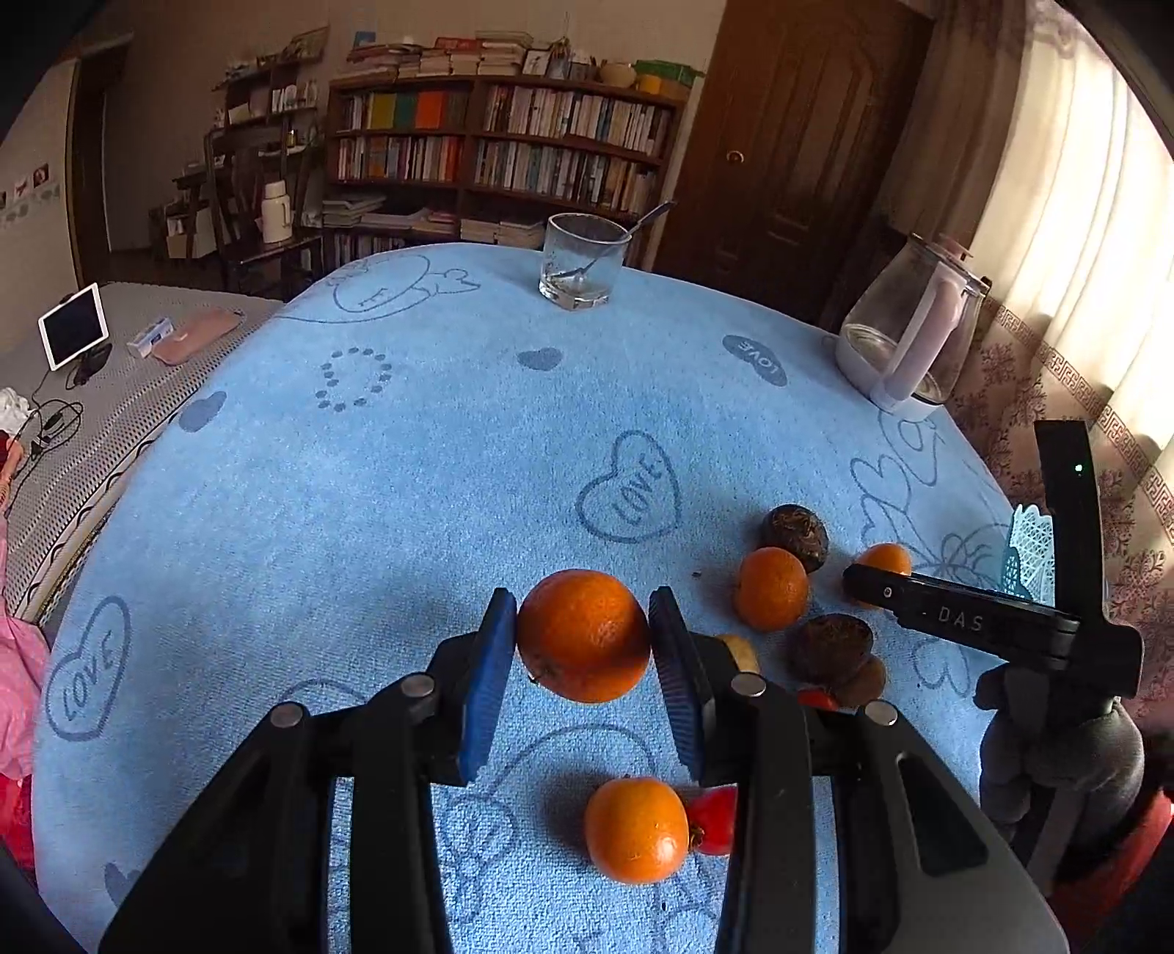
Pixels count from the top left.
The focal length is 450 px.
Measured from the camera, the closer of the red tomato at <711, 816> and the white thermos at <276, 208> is the red tomato.
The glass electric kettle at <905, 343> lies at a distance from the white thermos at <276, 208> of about 1.915 m.
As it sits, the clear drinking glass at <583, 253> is 0.065 m tall.
